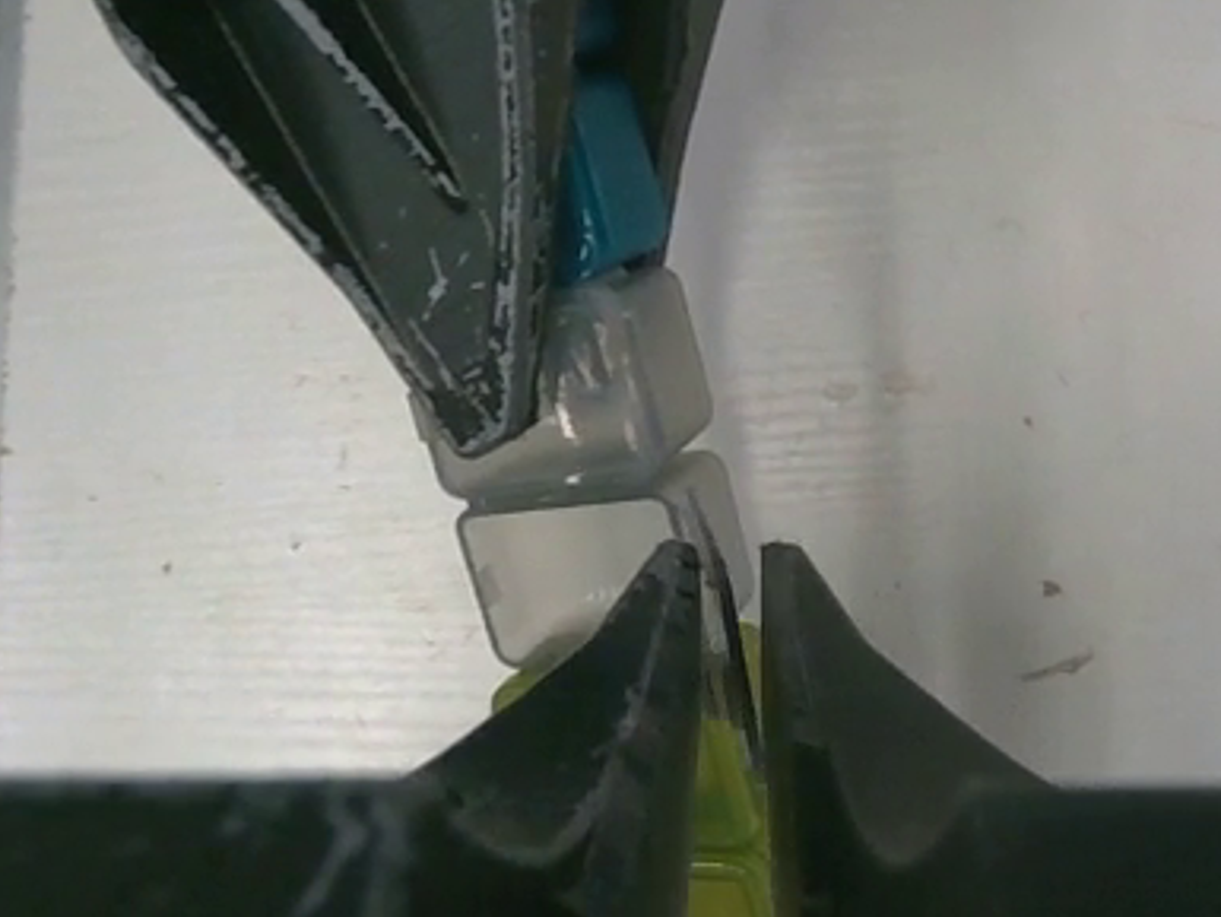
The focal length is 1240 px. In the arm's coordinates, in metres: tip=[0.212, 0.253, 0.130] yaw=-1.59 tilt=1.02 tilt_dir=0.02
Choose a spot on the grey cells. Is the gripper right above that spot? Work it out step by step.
Grey cells: pixel (559, 566)
Where the gripper would land: (765, 582)
Gap right in the image ≈ -0.025 m
Gap up in the image ≈ 0.001 m
Image right, in the arm's axes = (cos(yaw), sin(yaw)) = (cos(-1.59), sin(-1.59)) = (-0.019, -1.000)
Image up, in the arm's axes = (-sin(yaw), cos(yaw)) = (1.000, -0.019)
Move = gap right × image right + gap up × image up = -0.025 × (-0.019, -1.000) + 0.001 × (1.000, -0.019) = (0.001, 0.025) m
Target = tip + move = (0.212, 0.253) + (0.001, 0.025) = (0.213, 0.278) m
Length of the move = √(0.001² + 0.025²) = 0.025 m
Lined up (within 0.02 m)? 0.025 ≥ 0.02, so no
